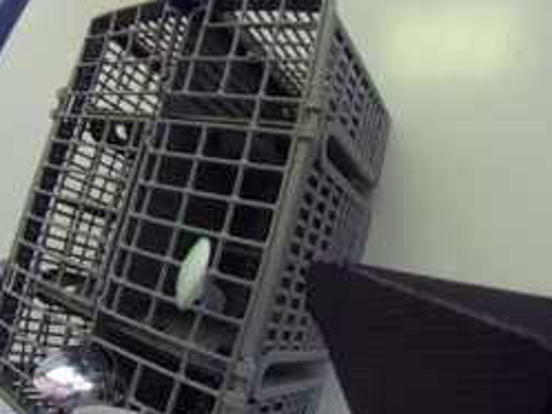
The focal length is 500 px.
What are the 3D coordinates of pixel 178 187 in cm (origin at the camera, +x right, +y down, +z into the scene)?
(-4.0, -0.8, 20.6)

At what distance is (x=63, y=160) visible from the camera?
0.805 feet

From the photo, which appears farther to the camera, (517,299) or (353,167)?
(353,167)

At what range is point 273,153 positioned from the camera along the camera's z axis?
19.5 cm

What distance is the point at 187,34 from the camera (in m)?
0.22

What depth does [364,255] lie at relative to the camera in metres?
0.29

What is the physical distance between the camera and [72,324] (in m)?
0.21

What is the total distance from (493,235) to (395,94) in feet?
0.35

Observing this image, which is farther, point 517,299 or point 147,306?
point 147,306

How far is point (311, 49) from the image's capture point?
0.20 metres

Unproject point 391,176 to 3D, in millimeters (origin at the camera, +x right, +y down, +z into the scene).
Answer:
(69, -17, 292)

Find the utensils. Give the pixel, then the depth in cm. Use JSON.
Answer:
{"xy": [193, 271], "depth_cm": 16.0}

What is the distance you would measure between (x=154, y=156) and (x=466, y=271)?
17.5 cm

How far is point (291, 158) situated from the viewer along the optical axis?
0.18 metres

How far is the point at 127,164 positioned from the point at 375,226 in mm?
146

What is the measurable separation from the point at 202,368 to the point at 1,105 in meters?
0.44

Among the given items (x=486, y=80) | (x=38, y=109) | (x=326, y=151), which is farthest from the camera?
(x=38, y=109)

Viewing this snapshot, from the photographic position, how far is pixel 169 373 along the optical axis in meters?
0.18
